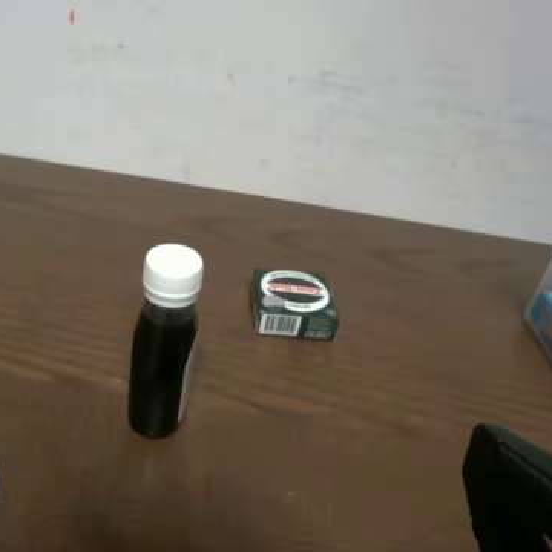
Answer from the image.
larger camera distance the small black bottle or the small dark green box: the small dark green box
the small black bottle grasp width: 1.3 inches
true width of the small dark green box: 2.6 inches
